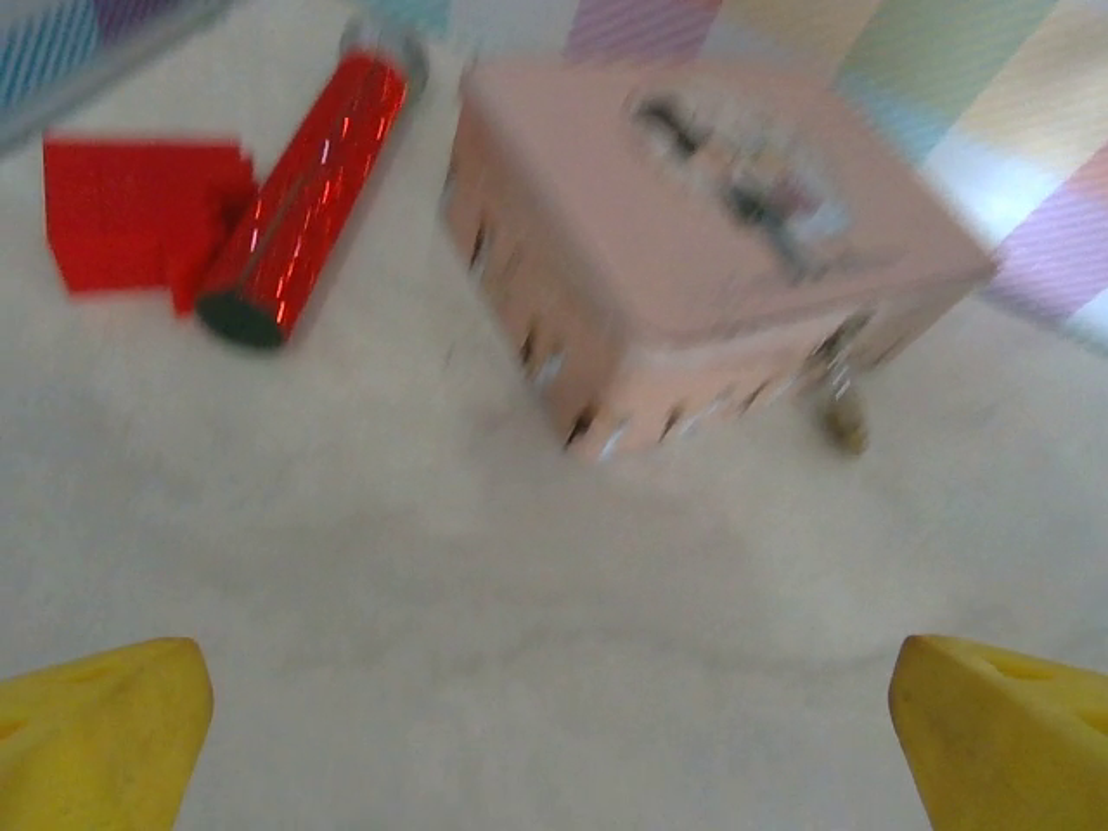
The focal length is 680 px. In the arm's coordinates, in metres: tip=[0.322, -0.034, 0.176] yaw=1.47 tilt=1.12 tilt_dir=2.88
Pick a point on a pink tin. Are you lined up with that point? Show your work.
Pink tin: pixel (691, 258)
Where the gripper would land if lowered vertically: (389, 814)
Offset right in the image ≈ 0.083 m
Offset up in the image ≈ 0.189 m
Image right, in the arm's axes = (cos(yaw), sin(yaw)) = (cos(1.47), sin(1.47)) = (0.101, 0.995)
Image up, in the arm's axes = (-sin(yaw), cos(yaw)) = (-0.995, 0.101)
Move = offset right · image right + offset up · image up = 0.083 · (0.101, 0.995) + 0.189 · (-0.995, 0.101) = (-0.180, 0.102) m
Goal = tip + move = (0.322, -0.034) + (-0.180, 0.102) = (0.142, 0.068) m
Length of the move = √((-0.180)² + 0.102²) = 0.207 m
Lined up (within 0.02 m)? 0.207 ≥ 0.02, so no
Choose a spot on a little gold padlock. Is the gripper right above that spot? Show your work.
Little gold padlock: pixel (843, 416)
Where the gripper would land if lowered vertically: (389, 814)
Offset right in the image ≈ 0.204 m
Offset up in the image ≈ 0.181 m
Image right, in the arm's axes = (cos(yaw), sin(yaw)) = (cos(1.47), sin(1.47)) = (0.101, 0.995)
Image up, in the arm's axes = (-sin(yaw), cos(yaw)) = (-0.995, 0.101)
Move = offset right · image right + offset up · image up = 0.204 · (0.101, 0.995) + 0.181 · (-0.995, 0.101) = (-0.159, 0.221) m
Goal = tip + move = (0.322, -0.034) + (-0.159, 0.221) = (0.163, 0.187) m
Length of the move = √((-0.159)² + 0.221²) = 0.272 m
Lined up (within 0.02 m)? 0.272 ≥ 0.02, so no
